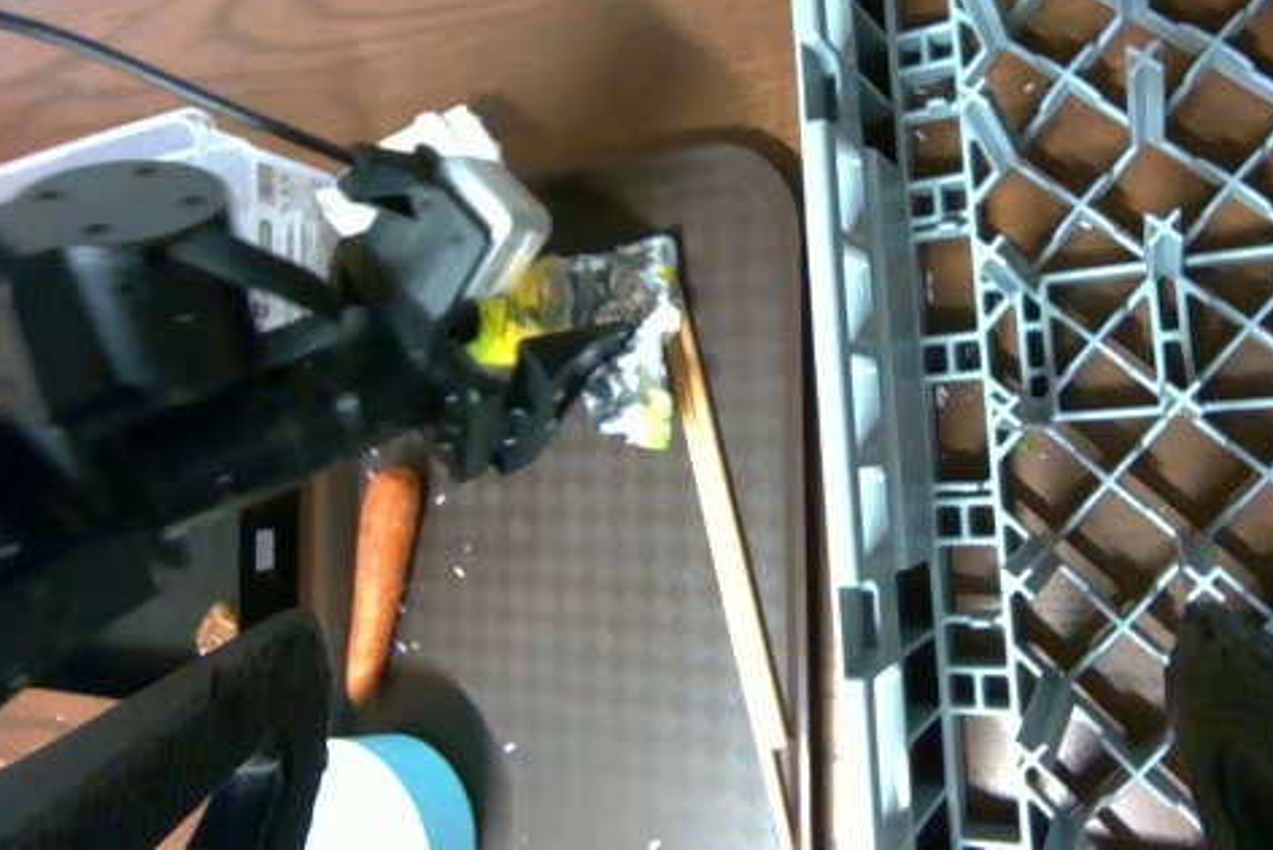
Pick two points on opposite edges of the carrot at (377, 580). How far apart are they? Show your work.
Actual size ≈ 13.6 cm
Edge pixels: (353, 697), (401, 467)
Apparent size = √((401 − 353)² + (697 − 467)²) = 235 px
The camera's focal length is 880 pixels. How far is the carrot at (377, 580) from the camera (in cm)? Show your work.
Distance from the camera = focal length × actual size ÷ apparent size = 880 × 13.6 ÷ 235 = 50.9 cm
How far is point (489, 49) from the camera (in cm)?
50.2
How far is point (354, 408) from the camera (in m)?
0.331
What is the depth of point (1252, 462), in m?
0.315
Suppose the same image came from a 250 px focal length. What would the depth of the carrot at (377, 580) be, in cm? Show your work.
Distance from the camera = focal length × actual size ÷ apparent size = 250 × 13.6 ÷ 235 = 14.5 cm
